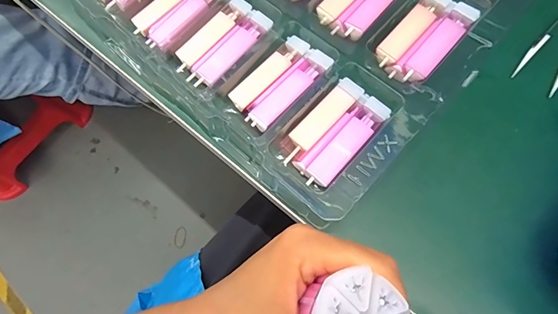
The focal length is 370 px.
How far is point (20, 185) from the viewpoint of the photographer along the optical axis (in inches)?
41.22

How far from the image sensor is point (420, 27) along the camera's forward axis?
10.42 inches

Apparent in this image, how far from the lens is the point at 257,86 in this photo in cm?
25.6

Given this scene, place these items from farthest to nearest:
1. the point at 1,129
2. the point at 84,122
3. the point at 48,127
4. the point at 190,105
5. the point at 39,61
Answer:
the point at 84,122, the point at 48,127, the point at 1,129, the point at 39,61, the point at 190,105

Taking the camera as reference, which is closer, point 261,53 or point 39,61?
point 261,53

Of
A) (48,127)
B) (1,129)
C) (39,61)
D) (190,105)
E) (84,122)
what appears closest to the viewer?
(190,105)

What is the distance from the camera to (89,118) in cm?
109.1

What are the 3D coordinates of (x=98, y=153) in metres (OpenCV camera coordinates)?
(-0.541, -0.012, 1.082)

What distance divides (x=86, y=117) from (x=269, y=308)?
1086 millimetres

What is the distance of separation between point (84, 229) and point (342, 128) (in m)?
1.14

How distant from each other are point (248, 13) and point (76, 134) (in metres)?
1.02

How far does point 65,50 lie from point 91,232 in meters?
0.66

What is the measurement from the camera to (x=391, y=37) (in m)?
0.26

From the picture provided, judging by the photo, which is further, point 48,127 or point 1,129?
point 48,127

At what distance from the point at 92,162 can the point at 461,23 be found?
107.2cm

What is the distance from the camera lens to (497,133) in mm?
252

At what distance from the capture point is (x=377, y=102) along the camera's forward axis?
24.7 centimetres

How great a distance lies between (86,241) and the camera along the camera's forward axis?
1153 millimetres

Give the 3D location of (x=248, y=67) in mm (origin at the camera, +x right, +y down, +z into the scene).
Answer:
(-22, -64, 261)

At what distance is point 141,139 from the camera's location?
1.12 metres

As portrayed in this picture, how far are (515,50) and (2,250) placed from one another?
54.25 inches

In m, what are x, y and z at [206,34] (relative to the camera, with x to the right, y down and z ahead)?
(-0.054, -0.091, 0.268)

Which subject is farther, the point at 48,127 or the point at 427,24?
the point at 48,127
